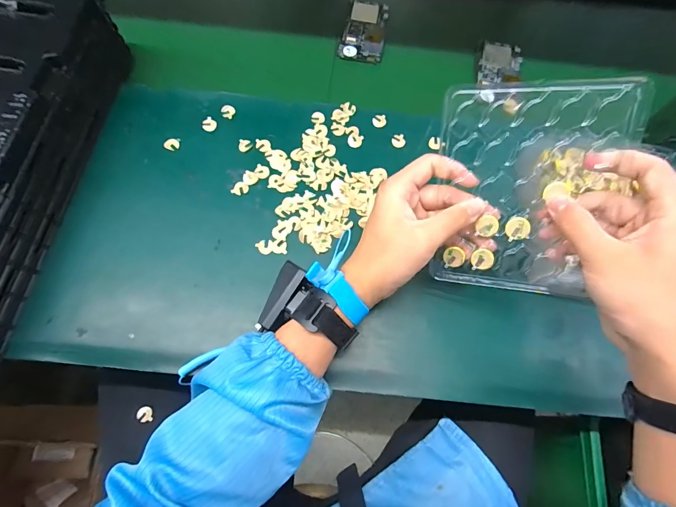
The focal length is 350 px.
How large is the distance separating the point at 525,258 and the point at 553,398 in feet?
0.543

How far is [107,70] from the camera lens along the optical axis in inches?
18.03

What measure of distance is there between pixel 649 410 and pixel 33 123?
60.1cm

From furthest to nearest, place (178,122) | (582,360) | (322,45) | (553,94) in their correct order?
(322,45), (178,122), (582,360), (553,94)

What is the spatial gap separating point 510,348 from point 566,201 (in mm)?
181

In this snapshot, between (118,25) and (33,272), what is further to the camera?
(118,25)

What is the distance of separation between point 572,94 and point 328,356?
0.962 ft

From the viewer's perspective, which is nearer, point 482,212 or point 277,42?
point 482,212

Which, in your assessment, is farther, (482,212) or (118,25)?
(118,25)

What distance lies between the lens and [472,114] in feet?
0.970

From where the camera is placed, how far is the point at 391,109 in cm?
47.7

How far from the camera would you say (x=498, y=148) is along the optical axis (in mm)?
300

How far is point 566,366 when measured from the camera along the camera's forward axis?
379 millimetres

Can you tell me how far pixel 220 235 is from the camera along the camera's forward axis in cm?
40.9

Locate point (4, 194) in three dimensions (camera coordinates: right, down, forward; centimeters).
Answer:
(-32.7, -5.8, 34.7)

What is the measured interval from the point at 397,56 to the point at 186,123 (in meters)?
0.323

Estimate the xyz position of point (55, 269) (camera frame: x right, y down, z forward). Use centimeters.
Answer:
(-32.0, 1.8, 40.0)

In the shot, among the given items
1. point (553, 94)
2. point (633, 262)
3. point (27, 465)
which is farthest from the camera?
point (27, 465)

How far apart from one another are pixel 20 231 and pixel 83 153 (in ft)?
0.413

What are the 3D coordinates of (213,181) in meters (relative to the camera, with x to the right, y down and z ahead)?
(-0.153, -0.088, 0.435)

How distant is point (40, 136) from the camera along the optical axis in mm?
378

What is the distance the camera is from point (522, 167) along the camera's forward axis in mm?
300

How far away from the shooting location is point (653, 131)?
0.429m
